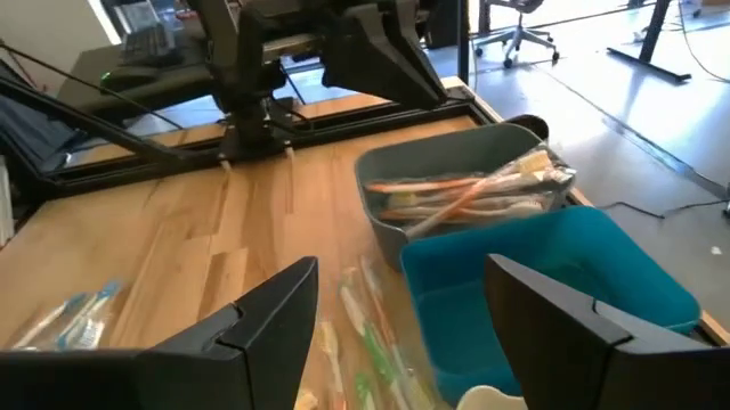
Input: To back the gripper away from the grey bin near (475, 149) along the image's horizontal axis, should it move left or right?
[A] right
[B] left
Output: [B]
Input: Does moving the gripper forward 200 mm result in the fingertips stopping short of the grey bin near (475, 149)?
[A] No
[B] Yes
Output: [B]
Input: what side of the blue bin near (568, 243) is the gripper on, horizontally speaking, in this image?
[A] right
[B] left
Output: [B]
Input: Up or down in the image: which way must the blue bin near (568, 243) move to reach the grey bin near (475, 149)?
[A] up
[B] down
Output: [A]
